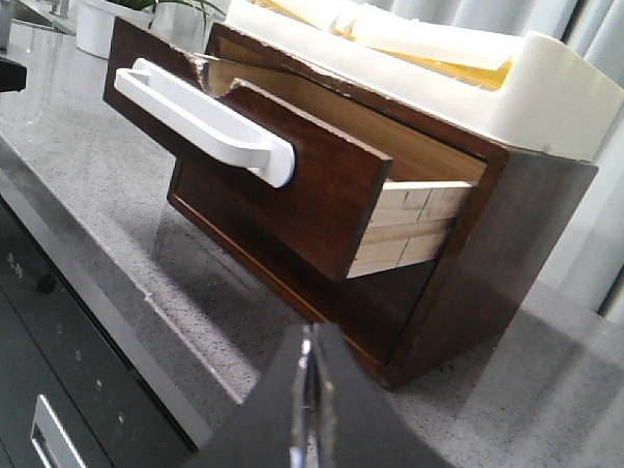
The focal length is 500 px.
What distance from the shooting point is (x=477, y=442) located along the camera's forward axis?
15.51 inches

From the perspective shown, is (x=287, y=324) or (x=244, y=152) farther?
(x=287, y=324)

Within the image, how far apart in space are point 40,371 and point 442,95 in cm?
51.8

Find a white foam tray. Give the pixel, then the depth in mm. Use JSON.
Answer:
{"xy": [556, 89], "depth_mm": 364}

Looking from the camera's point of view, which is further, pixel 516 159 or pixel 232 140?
pixel 516 159

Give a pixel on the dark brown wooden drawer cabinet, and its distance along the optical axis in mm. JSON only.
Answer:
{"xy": [494, 255], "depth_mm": 422}

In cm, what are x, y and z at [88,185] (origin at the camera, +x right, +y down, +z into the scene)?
(-24.7, -5.3, 56.1)

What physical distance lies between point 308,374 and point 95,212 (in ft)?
1.561

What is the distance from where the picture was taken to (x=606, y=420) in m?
0.493

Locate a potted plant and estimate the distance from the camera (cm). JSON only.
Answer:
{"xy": [132, 6], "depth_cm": 120.2}

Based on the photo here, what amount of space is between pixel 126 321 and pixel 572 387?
17.50 inches

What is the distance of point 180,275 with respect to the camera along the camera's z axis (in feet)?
1.508

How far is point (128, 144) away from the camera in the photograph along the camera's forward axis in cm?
72.4

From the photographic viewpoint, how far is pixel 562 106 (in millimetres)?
388

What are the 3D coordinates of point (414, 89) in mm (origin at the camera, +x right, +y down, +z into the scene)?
(79, -111, 389)

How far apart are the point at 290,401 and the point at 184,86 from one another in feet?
1.102

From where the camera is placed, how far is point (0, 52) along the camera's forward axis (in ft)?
3.066

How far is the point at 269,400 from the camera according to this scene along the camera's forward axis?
81 mm

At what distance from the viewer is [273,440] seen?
0.070 metres

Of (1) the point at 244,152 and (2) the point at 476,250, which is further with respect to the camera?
(2) the point at 476,250
